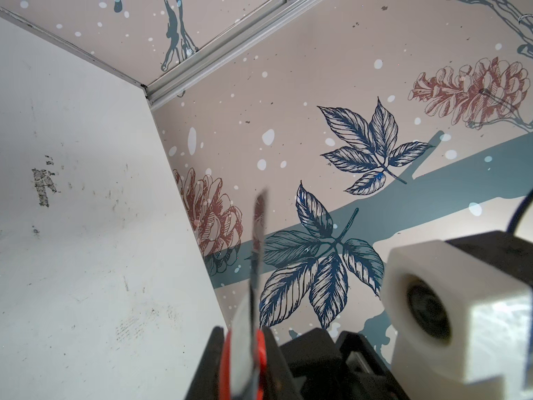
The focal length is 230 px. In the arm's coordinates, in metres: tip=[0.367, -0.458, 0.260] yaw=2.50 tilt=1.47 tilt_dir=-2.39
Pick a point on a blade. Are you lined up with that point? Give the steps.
Blade: at (245, 367)
Spot straight below the gripper: (238, 337)
Offset right in the picture ≈ -0.015 m (as if seen from straight overhead; perspective puts the point's pixel right of the landing spot)
Offset up in the picture ≈ -0.016 m
Picture right, in the arm's axes = (cos(yaw), sin(yaw)) = (cos(2.50), sin(2.50)) = (-0.801, 0.598)
Picture up, in the arm's axes = (-sin(yaw), cos(yaw)) = (-0.598, -0.801)
Move = offset right × picture right + offset up × picture up = -0.015 × (-0.801, 0.598) + (-0.016) × (-0.598, -0.801) = (0.022, 0.004) m
Target = tip + move = (0.367, -0.458) + (0.022, 0.004) = (0.389, -0.454) m
Distance to move = √(0.022² + 0.004²) = 0.022 m
Lined up (within 0.02 m)? 0.022 ≥ 0.02, so no
